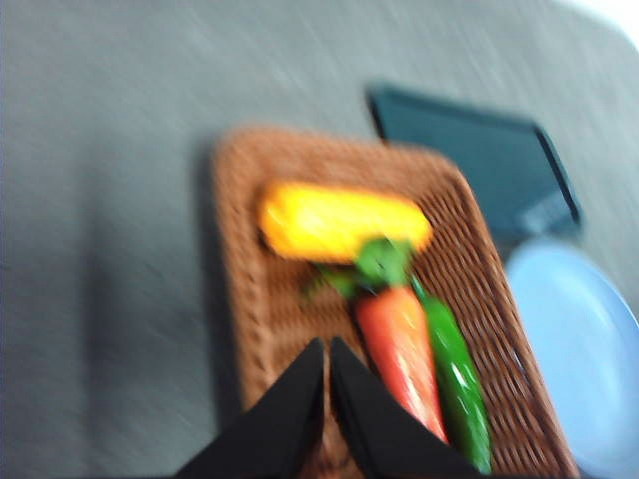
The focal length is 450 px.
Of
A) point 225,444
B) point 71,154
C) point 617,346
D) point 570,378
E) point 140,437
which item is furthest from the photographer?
point 617,346

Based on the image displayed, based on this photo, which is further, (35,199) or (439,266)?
(439,266)

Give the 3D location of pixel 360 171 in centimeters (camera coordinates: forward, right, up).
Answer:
(31.6, 2.8, 4.8)

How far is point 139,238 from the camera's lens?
0.899 feet

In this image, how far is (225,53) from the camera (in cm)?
37.4

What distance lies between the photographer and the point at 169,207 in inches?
11.48

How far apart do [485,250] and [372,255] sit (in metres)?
0.090

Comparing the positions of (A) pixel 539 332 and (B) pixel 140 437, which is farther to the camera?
(A) pixel 539 332

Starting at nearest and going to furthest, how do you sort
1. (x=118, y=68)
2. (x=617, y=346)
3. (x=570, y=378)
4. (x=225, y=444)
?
1. (x=225, y=444)
2. (x=118, y=68)
3. (x=570, y=378)
4. (x=617, y=346)

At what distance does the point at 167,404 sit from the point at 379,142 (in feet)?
0.918

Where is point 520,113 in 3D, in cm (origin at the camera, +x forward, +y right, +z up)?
(57.0, 25.3, 15.9)

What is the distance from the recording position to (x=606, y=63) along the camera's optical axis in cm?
82.4

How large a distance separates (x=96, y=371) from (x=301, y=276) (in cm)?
12.6

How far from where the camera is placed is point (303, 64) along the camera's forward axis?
0.414 meters

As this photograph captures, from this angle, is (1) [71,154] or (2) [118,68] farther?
(2) [118,68]

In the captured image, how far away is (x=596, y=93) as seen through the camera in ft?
2.391

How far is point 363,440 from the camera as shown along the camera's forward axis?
0.254ft

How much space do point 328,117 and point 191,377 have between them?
0.245 metres

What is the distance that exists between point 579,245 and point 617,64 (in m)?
0.560

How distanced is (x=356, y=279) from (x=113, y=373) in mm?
144

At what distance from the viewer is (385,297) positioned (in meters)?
0.276

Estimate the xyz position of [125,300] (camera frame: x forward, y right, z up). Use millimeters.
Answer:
(255, -107, -34)

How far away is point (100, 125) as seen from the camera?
294 millimetres
